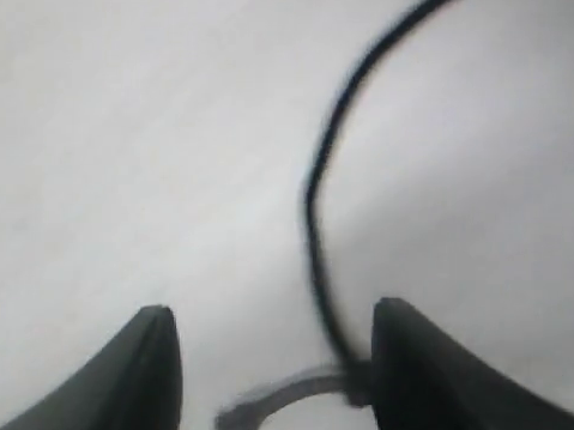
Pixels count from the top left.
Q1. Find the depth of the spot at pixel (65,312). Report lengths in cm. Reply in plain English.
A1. Relative to the camera, the spot at pixel (65,312) sits at a depth of 30.0 cm.

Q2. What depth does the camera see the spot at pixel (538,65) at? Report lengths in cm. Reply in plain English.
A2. The spot at pixel (538,65) has a depth from the camera of 25.2 cm.

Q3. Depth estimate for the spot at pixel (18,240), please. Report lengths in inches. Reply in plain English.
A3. The camera sees the spot at pixel (18,240) at a depth of 12.0 in.

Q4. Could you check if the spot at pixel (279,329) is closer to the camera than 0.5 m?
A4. Yes.

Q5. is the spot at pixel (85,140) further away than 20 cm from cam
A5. Yes.

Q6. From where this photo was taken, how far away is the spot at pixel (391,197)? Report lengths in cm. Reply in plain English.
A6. In this image, the depth of the spot at pixel (391,197) is roughly 26.6 cm.

